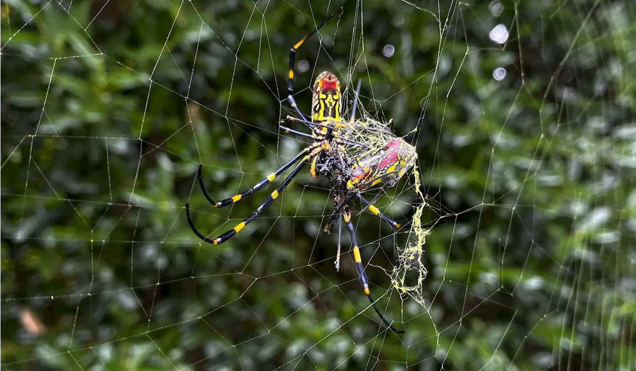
How distant is point (84, 167) from the spider at (333, 159)?
[A] 0.198 meters
[B] 0.092 meters
=> [B] 0.092 meters
What's the length of the vector from point (118, 39) to point (81, 90)?
=> 0.023 meters
I need to know: is the spider at (333, 159) over 0.05 meters from the camera?
[A] No
[B] Yes
=> [B] Yes
Range to point (108, 135)?
[A] 0.294 meters
[B] 0.064 meters
[C] 0.137 meters
[D] 0.632 meters
=> [C] 0.137 meters
